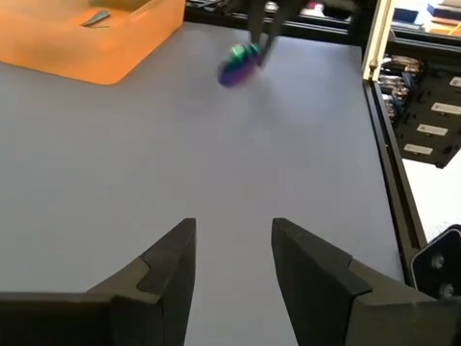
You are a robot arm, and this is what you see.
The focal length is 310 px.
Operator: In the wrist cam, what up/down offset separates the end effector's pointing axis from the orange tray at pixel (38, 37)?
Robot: 81 mm up in the tool frame.
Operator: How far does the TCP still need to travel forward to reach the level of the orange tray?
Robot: 249 mm in the pointing direction.
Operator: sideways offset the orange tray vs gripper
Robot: From here, 181 mm left.
